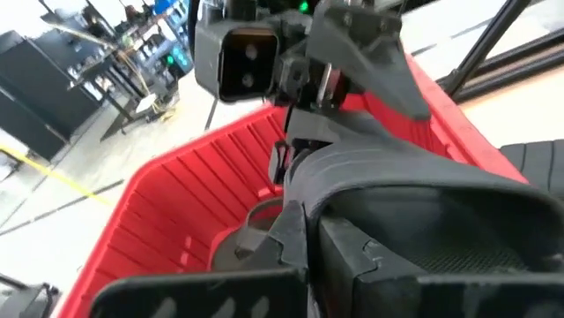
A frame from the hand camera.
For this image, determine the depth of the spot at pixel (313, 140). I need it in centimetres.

Approximately 19.0 cm.

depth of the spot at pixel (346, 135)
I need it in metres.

Approximately 0.169 m.

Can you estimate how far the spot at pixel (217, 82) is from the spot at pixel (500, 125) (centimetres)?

Approximately 46.8 cm.

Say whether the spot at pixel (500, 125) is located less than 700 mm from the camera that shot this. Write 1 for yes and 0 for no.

1

